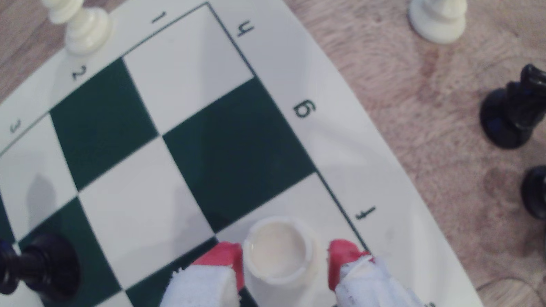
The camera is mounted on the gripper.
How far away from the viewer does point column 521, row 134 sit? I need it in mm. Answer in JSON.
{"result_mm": 119}
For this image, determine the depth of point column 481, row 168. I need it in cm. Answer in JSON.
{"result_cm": 12.7}
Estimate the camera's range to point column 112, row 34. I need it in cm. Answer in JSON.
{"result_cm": 15.0}
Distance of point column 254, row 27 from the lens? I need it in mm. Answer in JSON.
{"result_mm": 144}
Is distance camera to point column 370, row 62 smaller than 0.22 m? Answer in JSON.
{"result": true}
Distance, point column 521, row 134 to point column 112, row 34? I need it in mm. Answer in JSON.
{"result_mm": 154}
